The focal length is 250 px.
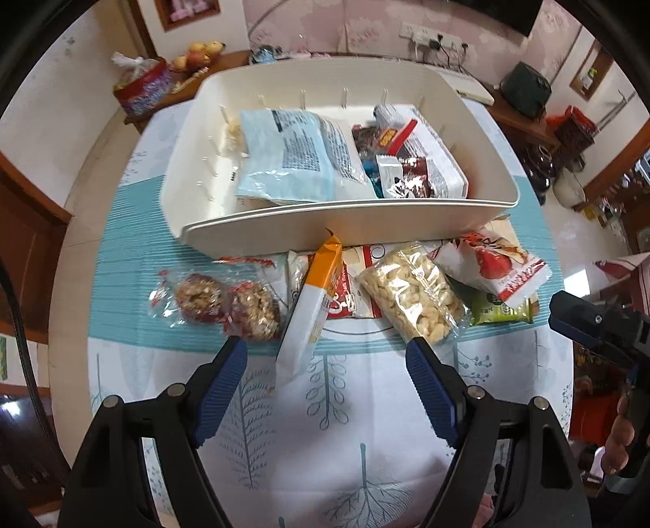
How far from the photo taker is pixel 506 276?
0.153 meters

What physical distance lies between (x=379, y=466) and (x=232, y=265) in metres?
0.238

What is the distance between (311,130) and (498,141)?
0.347 meters

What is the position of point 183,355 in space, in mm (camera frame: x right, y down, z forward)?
(-140, 80, 214)

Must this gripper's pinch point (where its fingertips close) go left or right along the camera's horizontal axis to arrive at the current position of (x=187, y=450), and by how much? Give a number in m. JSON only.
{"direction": "left", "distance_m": 0.036}

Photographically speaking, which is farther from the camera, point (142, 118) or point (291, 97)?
point (142, 118)

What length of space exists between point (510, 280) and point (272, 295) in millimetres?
197

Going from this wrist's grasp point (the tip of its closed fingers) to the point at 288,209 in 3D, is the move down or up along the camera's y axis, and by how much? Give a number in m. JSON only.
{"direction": "up", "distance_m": 0.079}

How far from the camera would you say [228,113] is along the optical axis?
288mm

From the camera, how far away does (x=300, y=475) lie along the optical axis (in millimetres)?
181

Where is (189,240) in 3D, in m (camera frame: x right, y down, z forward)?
(-0.109, -0.029, 0.182)

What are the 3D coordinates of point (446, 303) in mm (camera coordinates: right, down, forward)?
(106, 24, 197)

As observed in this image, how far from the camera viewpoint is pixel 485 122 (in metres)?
0.322

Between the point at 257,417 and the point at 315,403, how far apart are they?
0.057 m

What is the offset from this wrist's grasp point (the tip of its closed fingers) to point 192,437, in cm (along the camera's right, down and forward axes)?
(-3.9, 1.4, -7.4)

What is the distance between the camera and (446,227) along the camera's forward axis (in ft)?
0.696

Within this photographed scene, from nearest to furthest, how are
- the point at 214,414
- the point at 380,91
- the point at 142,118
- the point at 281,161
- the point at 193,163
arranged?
the point at 214,414
the point at 281,161
the point at 193,163
the point at 380,91
the point at 142,118

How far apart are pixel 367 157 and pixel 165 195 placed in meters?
0.197

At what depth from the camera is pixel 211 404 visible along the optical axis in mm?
73

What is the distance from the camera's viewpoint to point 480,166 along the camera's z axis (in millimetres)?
211

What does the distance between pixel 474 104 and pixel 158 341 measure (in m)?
0.637

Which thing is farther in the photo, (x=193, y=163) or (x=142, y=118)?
(x=142, y=118)

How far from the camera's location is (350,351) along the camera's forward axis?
0.217 m

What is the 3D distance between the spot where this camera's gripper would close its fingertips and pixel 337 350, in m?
0.093

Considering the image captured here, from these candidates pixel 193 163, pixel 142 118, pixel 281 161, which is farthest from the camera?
pixel 142 118

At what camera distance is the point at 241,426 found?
0.643 ft

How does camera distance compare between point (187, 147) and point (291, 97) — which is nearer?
point (187, 147)
